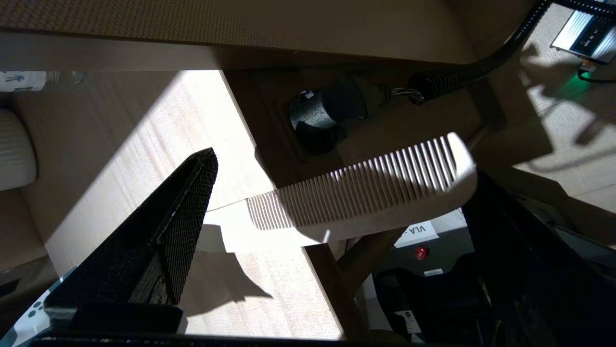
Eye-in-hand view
1. From where this photo was taken, how far away is point (385, 193)? In centimeters, please. Just the number.
10.9
2. Check whether the distance from the camera to the white comb at (366, 198) is below 14 centimeters. Yes or no?
Yes.
3. What's the camera depth reading for point (516, 48)? In centimeters, please. Just the number.
64.9
4. whats closer to the camera point (241, 63) or point (512, 152)
point (241, 63)
5. From the camera, how far is point (179, 146)? In centimeters, please. Just the number.
17.8
6. Camera-to-point (484, 99) range? In centimeters, please. Just the number.
74.8
